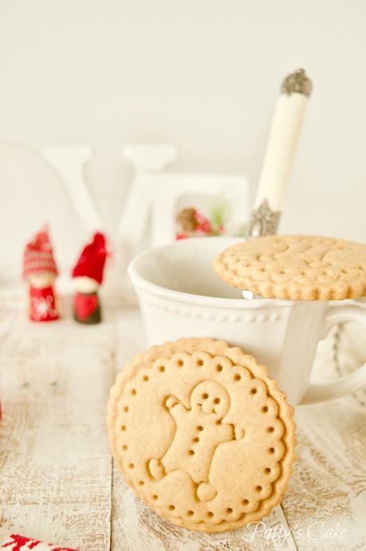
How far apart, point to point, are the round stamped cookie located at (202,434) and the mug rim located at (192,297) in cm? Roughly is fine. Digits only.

5

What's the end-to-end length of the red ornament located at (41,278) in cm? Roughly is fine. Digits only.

5

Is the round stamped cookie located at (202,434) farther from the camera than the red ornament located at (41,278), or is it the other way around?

red ornament

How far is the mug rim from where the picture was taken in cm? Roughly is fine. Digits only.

36

